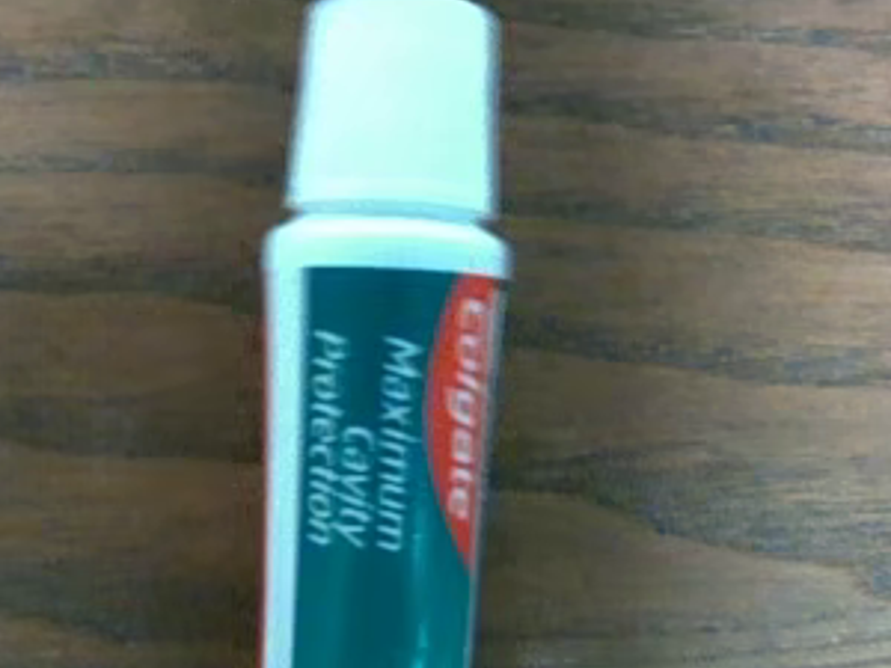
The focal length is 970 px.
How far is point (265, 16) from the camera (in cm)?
10.0
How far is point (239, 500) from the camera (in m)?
0.104
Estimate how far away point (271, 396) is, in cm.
8.4
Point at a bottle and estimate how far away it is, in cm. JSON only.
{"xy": [390, 265], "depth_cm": 8.0}
